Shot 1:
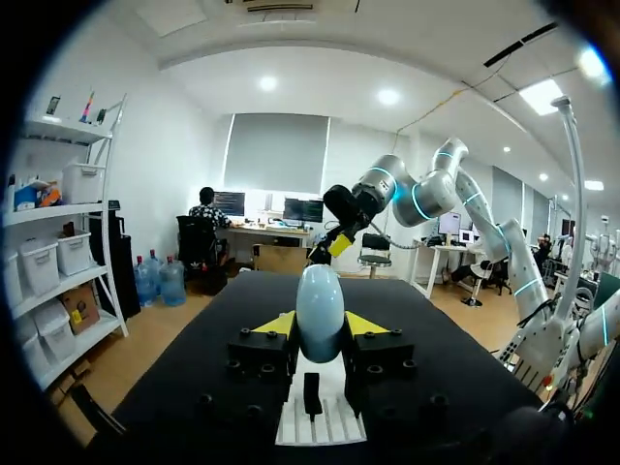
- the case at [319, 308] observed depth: 9 centimetres.
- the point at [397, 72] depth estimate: 142 centimetres.
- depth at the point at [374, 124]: 284 centimetres.
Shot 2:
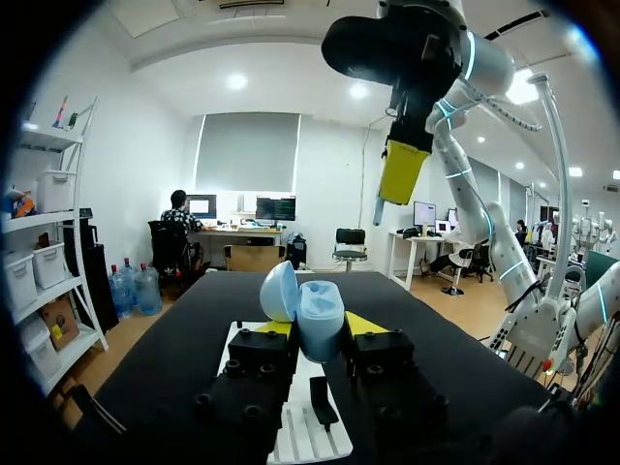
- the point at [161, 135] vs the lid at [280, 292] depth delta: 174 centimetres.
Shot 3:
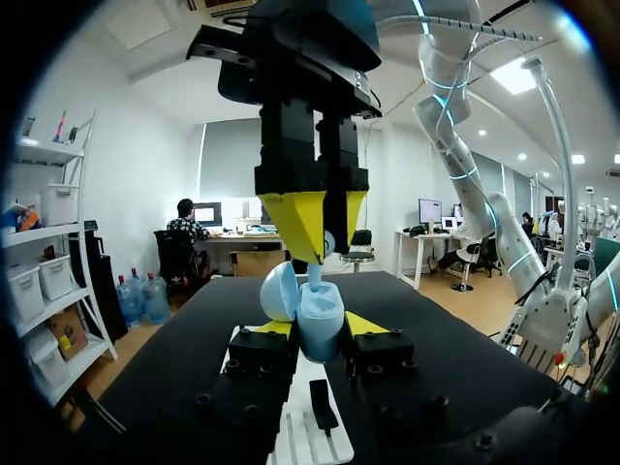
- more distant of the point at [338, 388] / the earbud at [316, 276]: The point at [338, 388].
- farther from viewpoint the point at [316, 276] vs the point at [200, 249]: The point at [200, 249].
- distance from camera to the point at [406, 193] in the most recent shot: 292 centimetres.
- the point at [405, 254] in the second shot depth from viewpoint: 300 centimetres.
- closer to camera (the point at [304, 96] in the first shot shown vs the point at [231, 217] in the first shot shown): The point at [304, 96] in the first shot shown.
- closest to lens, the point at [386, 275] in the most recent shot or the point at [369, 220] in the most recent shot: The point at [386, 275] in the most recent shot.
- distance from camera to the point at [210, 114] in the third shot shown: 230 centimetres.
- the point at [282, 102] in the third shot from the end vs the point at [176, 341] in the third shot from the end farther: The point at [282, 102] in the third shot from the end.
